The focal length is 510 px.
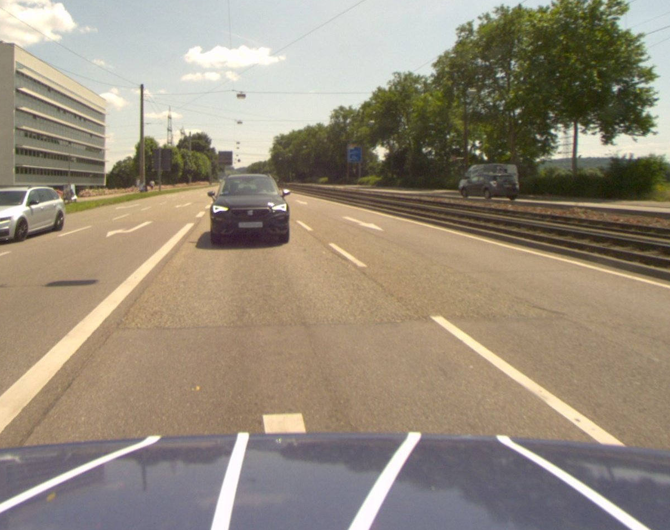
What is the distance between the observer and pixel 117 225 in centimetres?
1746

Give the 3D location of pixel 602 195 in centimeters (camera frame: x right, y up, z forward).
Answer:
(1847, 531, 3998)

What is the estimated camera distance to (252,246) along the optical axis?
1199 centimetres

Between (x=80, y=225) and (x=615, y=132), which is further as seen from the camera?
(x=615, y=132)

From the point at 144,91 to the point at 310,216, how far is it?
37.9m

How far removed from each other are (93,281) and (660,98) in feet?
137

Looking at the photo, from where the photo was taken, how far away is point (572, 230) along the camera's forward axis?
16.7 m

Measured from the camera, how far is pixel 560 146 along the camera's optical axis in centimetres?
5159

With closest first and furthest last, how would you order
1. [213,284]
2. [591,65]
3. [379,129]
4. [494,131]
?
[213,284], [591,65], [494,131], [379,129]

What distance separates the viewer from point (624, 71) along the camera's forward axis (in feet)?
130

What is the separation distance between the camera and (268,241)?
13.1 meters

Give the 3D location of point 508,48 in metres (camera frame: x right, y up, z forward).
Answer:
(15.65, 20.28, 48.09)

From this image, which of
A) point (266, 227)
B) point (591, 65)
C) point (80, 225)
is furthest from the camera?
point (591, 65)

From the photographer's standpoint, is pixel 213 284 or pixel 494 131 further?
pixel 494 131

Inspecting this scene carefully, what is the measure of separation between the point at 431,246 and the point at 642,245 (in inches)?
197

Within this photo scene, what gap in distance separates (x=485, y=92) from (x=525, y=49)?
7392mm

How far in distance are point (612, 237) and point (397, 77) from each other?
2530 inches

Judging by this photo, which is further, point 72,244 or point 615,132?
point 615,132

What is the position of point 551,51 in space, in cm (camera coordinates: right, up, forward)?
(1667, 1707, 4168)

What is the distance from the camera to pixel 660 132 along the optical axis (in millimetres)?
42244

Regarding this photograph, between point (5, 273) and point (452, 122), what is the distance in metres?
61.1

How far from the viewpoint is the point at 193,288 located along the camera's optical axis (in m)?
7.52

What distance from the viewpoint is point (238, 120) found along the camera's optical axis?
58241mm
